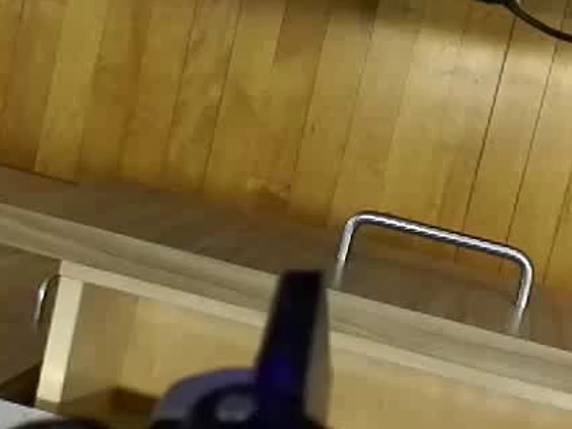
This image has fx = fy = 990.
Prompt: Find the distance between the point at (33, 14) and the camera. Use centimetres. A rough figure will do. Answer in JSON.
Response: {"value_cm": 137}

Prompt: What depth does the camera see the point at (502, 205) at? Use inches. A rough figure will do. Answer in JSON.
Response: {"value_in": 49}

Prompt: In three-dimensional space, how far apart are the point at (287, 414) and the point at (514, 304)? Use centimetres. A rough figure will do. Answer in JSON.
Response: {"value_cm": 45}

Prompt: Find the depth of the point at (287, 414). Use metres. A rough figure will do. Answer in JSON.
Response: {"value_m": 0.11}

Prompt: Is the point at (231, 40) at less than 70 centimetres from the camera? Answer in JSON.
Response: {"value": false}

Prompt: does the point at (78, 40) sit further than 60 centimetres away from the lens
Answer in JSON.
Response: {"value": true}

